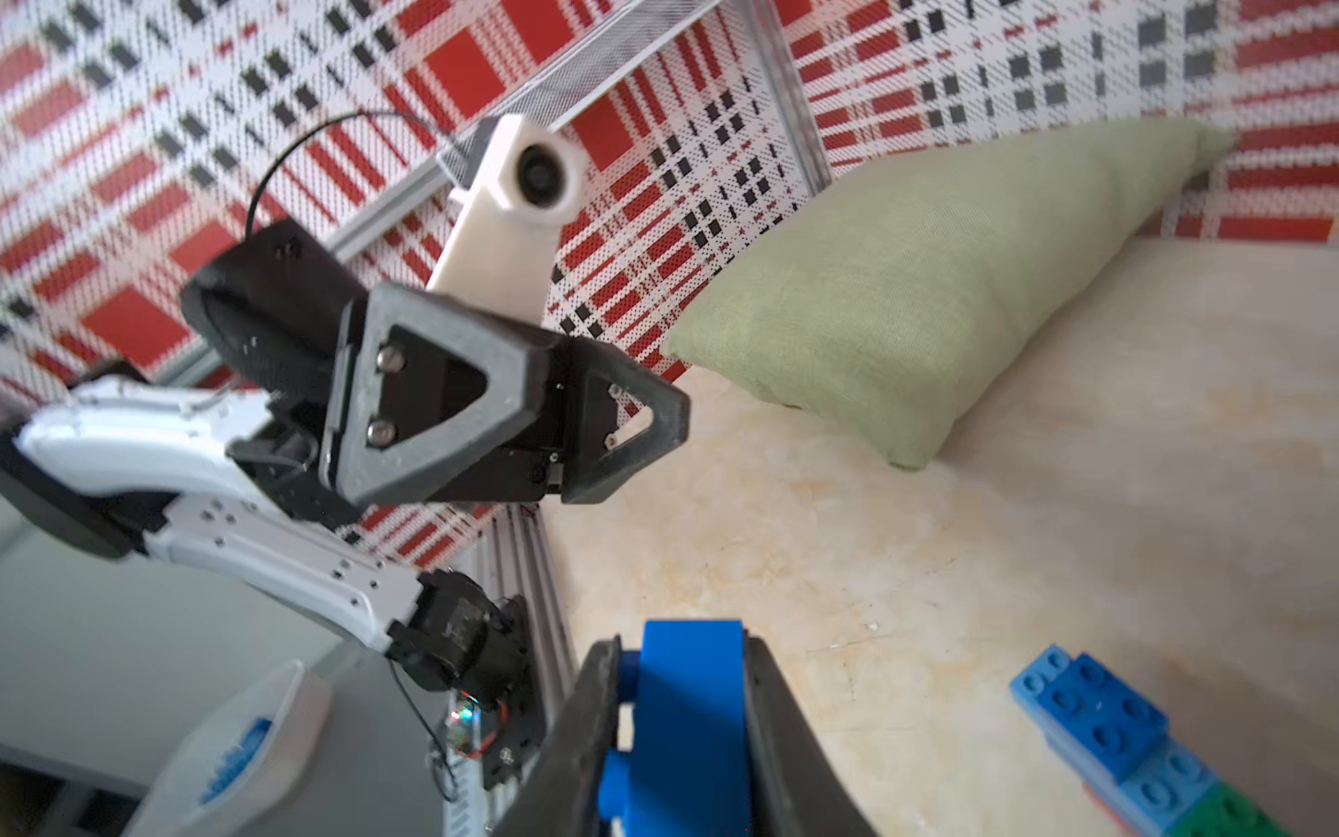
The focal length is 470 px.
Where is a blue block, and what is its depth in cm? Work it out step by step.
Position in the image: (1095, 713)
Edges: (1074, 745), (1130, 689)
Apparent size = sqrt((1130 - 1074)**2 + (745 - 689)**2) = 79 px
Real size ~ 3.2 cm
Depth = focal length * real size / apparent size = 470 * 3.2 / 79 = 19.0 cm
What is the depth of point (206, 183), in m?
0.52
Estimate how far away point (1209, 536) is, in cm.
29.2
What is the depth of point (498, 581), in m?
0.66
